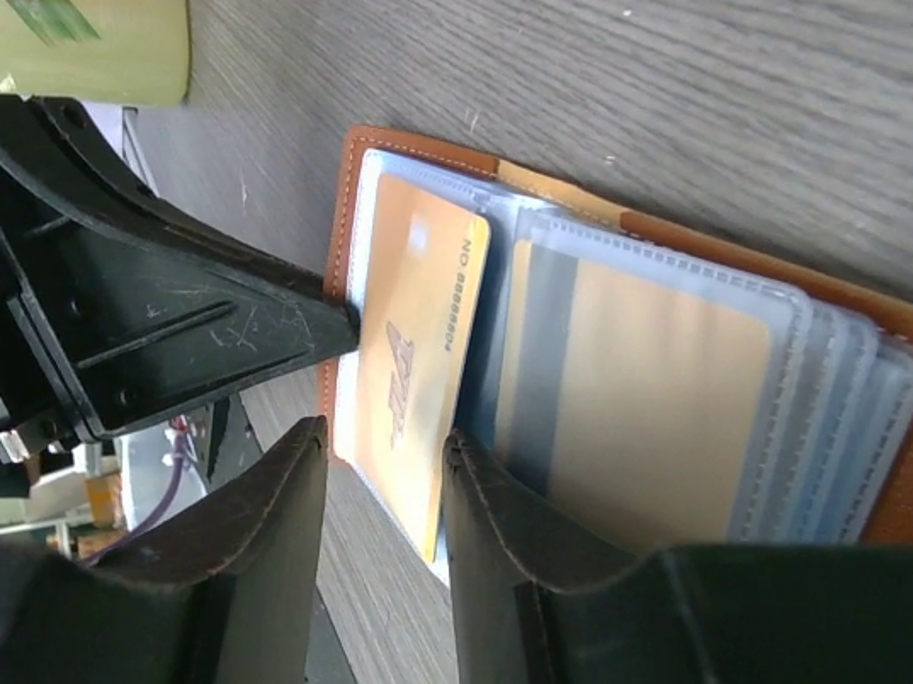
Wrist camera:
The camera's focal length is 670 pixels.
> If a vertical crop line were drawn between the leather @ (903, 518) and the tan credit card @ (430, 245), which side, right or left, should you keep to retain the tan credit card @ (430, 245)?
Left
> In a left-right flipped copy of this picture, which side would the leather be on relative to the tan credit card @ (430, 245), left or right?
Left
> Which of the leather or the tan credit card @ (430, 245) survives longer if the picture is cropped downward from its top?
The leather
